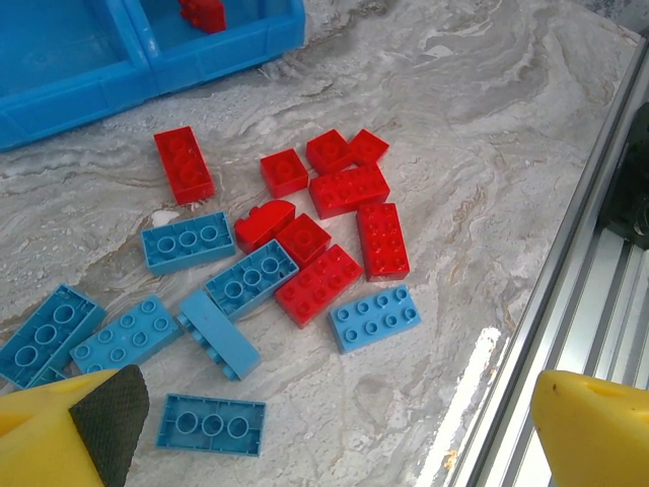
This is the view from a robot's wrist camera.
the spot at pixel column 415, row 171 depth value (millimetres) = 383
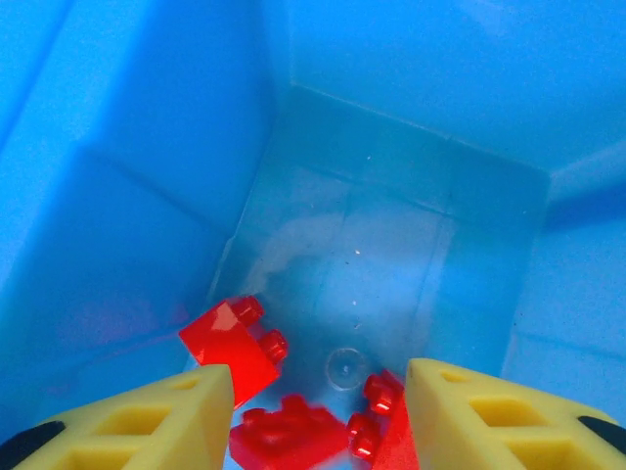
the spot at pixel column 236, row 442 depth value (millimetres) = 129
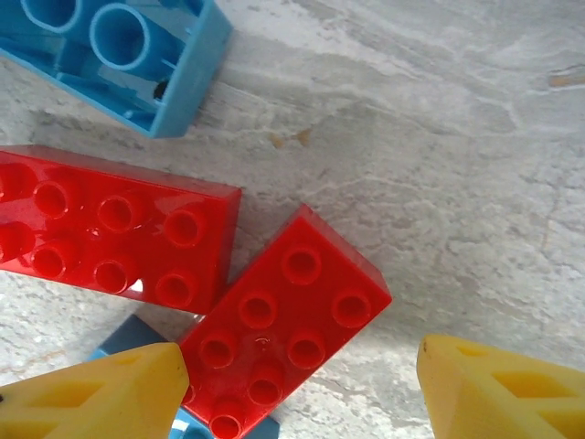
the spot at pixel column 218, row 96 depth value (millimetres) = 98
